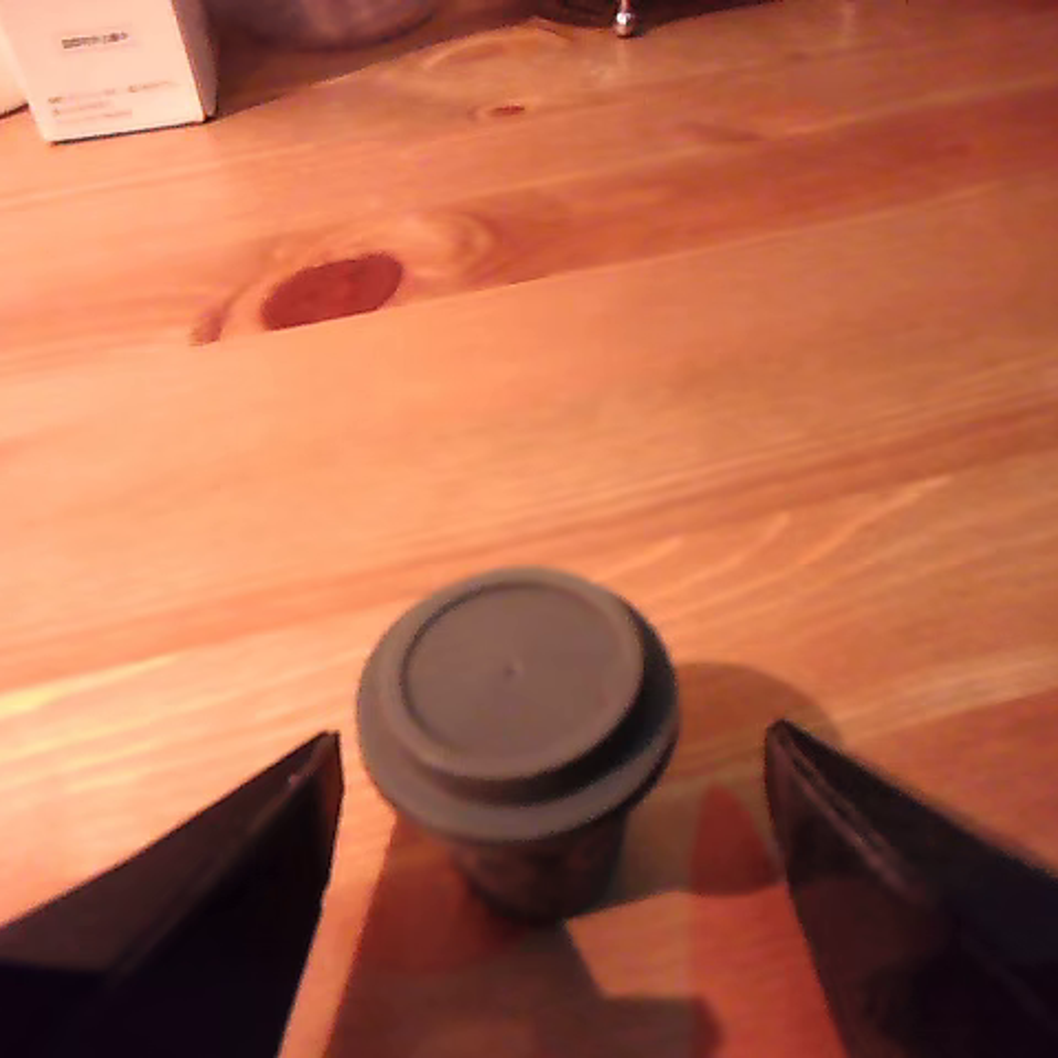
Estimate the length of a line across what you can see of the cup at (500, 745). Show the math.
Physical size ≈ 3.3 cm
Opposite edges: (450, 851), (580, 581)
Apparent size = √((580 - 450)² + (851 - 581)²) = 300 px
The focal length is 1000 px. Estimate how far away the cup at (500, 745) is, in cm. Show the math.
Depth = focal length · physical size / apparent size = 1000 · 3.3 / 300 = 11.0 cm
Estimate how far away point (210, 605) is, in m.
0.18
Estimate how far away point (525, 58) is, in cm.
34.0
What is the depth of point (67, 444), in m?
0.21
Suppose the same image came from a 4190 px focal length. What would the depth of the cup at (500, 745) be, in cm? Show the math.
Depth = focal length · physical size / apparent size = 4190 · 3.3 / 300 = 46.1 cm
